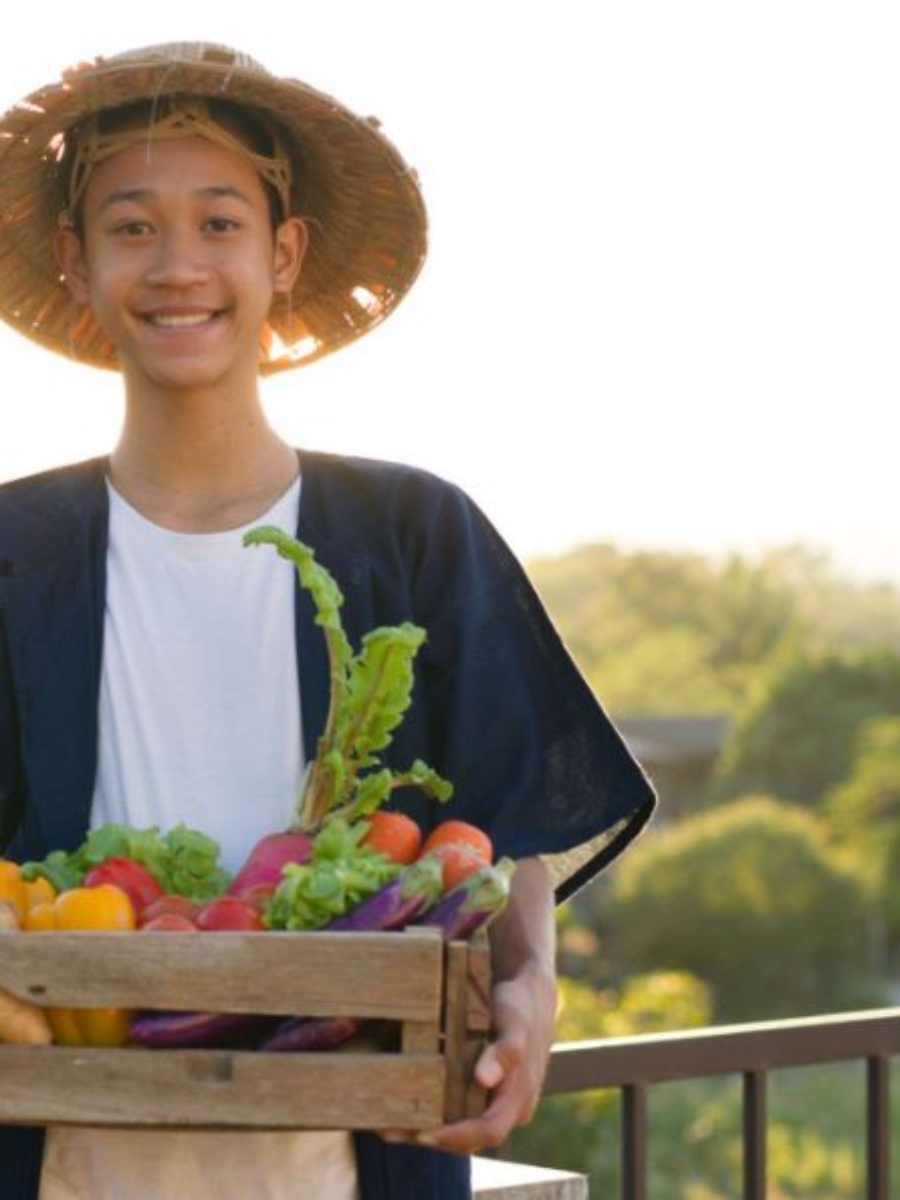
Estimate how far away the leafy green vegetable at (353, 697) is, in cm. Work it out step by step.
Endpoints: (269, 525), (327, 826)
Real size ~ 24.3 cm
Apparent size = sqrt((327 - 269)**2 + (826 - 525)**2) = 307 px
Focal length ~ 2310 px
Distance from the camera = focal length * real size / apparent size = 2310 * 24.3 / 307 = 182.8 cm
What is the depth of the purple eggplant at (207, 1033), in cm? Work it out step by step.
Endpoints: (129, 1030), (260, 1030)
Real size ~ 9.3 cm
Apparent size = 260 - 129 = 131 px
Distance from the camera = focal length * real size / apparent size = 2310 * 9.3 / 131 = 164.0 cm
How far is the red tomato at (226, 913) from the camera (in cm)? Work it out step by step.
Endpoints: (197, 916), (262, 916)
Real size ~ 4.7 cm
Apparent size = 262 - 197 = 65 px
Distance from the camera = focal length * real size / apparent size = 2310 * 4.7 / 65 = 167.0 cm
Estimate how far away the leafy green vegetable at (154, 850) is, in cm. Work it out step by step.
Endpoints: (25, 864), (229, 883)
Real size ~ 16.2 cm
Apparent size = sqrt((229 - 25)**2 + (883 - 864)**2) = 205 px
Distance from the camera = focal length * real size / apparent size = 2310 * 16.2 / 205 = 182.5 cm
